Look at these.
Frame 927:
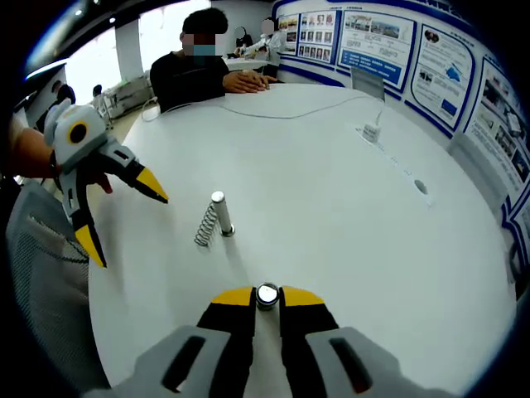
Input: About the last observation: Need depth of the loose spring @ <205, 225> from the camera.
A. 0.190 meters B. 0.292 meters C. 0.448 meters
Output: A.
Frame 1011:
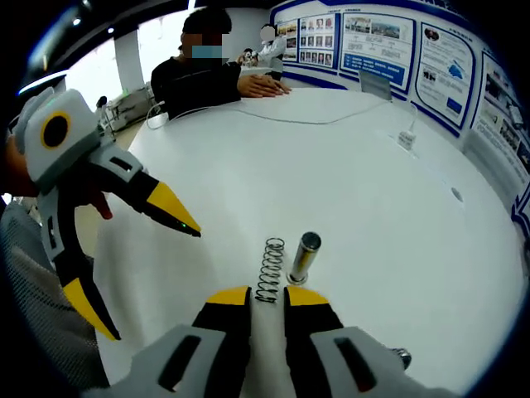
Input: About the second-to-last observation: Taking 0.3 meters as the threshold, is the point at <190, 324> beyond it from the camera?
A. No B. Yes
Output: A.
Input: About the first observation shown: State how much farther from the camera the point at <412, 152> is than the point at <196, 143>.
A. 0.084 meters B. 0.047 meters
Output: B.
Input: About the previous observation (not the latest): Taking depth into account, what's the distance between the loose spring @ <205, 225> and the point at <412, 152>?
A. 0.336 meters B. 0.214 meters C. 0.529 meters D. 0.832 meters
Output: C.
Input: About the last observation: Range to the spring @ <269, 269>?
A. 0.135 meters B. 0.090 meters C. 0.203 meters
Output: A.
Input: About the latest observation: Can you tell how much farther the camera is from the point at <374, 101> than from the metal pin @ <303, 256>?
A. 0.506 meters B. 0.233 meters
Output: A.
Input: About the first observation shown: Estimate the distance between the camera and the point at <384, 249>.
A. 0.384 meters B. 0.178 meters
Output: B.
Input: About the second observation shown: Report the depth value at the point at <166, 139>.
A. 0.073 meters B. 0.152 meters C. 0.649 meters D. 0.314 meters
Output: D.
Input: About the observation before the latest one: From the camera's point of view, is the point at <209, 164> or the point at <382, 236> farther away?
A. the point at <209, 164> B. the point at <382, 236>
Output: A.
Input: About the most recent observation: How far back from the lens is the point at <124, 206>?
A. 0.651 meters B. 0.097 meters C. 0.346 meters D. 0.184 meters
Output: D.
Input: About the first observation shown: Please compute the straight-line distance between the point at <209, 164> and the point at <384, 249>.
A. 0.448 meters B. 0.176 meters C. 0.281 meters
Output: C.
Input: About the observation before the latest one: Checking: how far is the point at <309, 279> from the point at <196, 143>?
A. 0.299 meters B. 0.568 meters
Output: A.
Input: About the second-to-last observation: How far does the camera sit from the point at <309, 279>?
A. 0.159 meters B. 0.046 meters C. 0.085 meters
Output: A.
